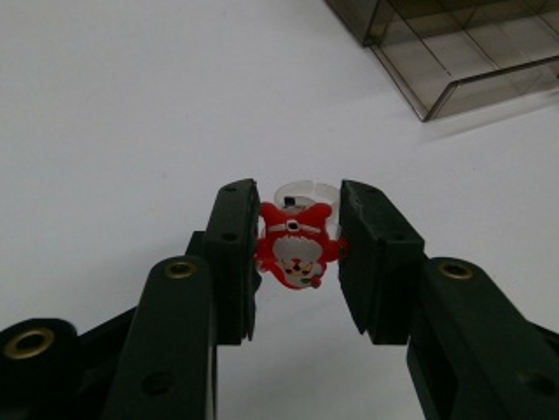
The box @ (505, 48) vs the spot at pixel (189, 142): is the first one farther from the camera? Return a boolean.
Answer:
true
What's the camera depth reading for the spot at pixel (163, 272)?
Answer:
about 0.07 m
Determine whether the spot at pixel (385, 301) is positioned farther from the camera than the spot at pixel (241, 69). Return a boolean.
Answer:
false
How far into the scene is the spot at pixel (372, 18), counting from the camera?
Answer:
about 0.23 m
Does the spot at pixel (147, 258) fall at a range of less than 0.07 m from the camera? Return a boolean.
Answer:
false
Need depth of the spot at pixel (338, 156) from the camera.
Answer:
about 0.21 m
